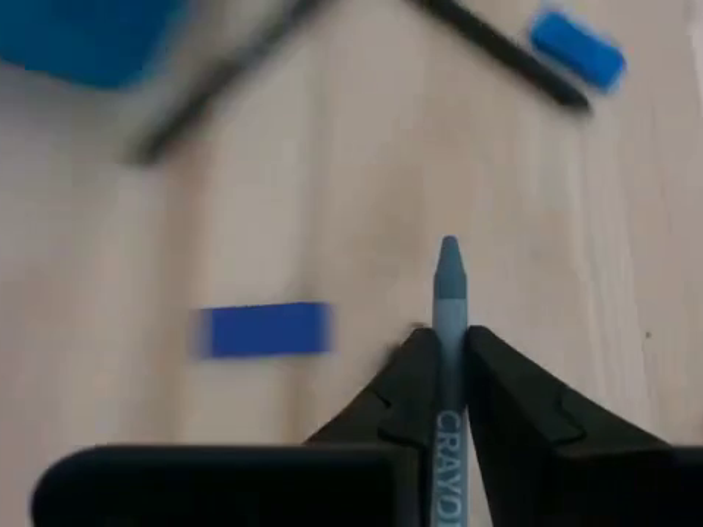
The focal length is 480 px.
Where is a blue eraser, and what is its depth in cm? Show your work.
Pixel: (564, 41)
Endpoints: (566, 67), (588, 31)
Apparent span = √((588 − 566)² + (67 − 31)²) = 42 px
Physical span ≈ 2.1 cm
Distance = focal length × physical span ÷ apparent span = 480 × 2.1 ÷ 42 = 24.0 cm
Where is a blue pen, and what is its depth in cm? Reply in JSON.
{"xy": [450, 286], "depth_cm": 10.7}
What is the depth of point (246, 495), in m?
0.036
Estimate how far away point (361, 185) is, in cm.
20.6
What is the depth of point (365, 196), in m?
0.205
